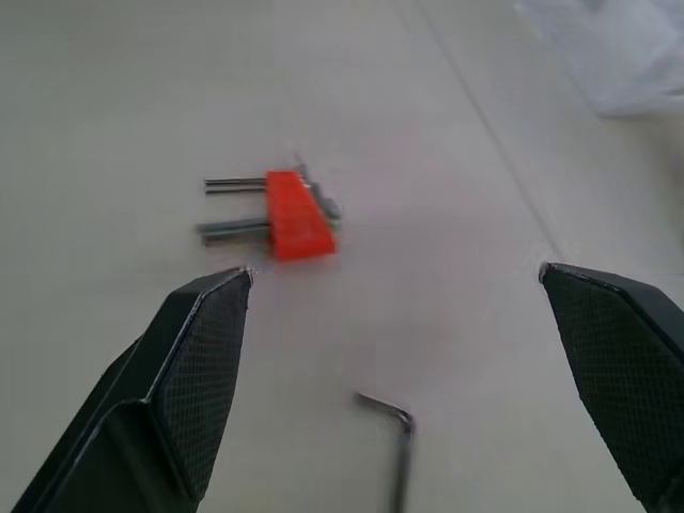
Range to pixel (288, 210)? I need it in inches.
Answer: Estimated at 7.9 inches.
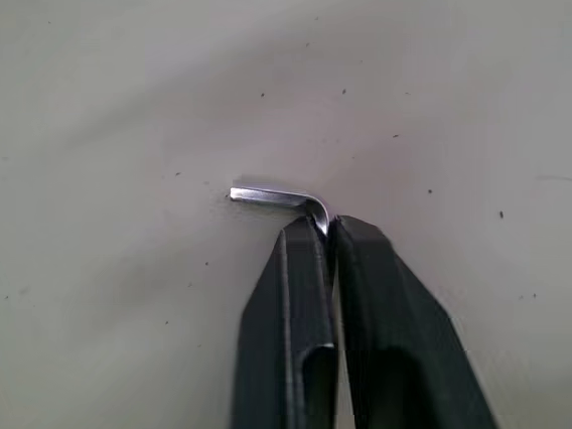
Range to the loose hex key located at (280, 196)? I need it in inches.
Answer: Estimated at 4.2 inches.
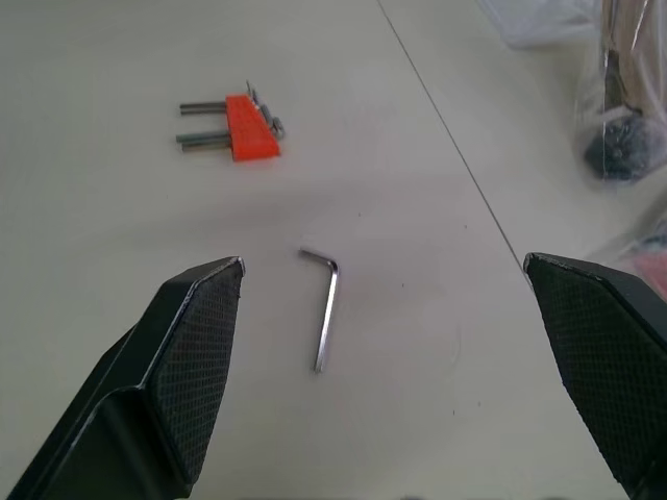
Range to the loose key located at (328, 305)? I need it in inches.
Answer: Estimated at 9.9 inches.
